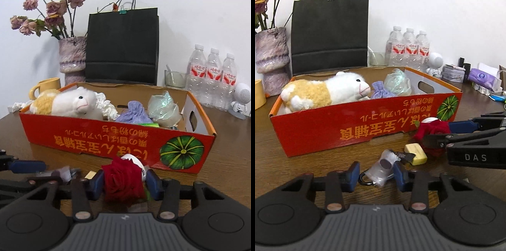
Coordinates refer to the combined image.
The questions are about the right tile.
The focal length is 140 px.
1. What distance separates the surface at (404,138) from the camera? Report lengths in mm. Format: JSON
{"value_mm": 229}
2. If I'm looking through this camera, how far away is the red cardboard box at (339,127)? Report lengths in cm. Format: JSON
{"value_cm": 18.3}
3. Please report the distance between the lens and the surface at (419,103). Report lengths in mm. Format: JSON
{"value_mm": 215}
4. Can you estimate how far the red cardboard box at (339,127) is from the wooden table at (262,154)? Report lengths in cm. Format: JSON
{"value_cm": 14.7}
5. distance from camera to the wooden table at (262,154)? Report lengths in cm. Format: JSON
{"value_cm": 17.3}
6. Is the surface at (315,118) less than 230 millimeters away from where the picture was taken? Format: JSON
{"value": true}
